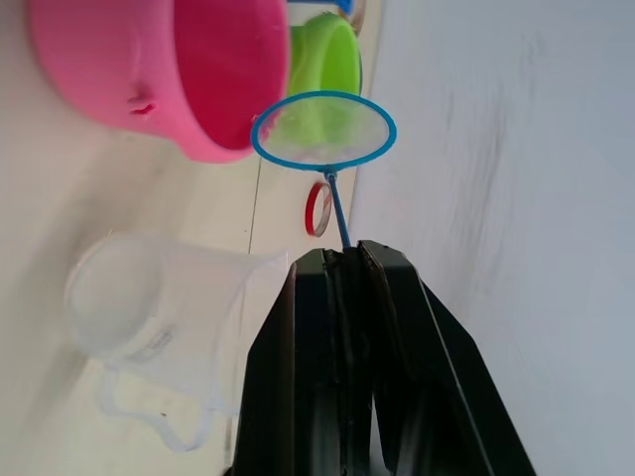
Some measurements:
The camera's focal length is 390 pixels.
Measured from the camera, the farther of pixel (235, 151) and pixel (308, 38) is pixel (308, 38).
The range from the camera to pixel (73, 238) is 23 cm.
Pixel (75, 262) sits 23 cm from the camera.
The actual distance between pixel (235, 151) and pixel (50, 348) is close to 16 cm.
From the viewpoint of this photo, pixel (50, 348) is 23 cm away.
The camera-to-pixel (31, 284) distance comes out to 21 cm.
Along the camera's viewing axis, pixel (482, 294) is 74 cm out.
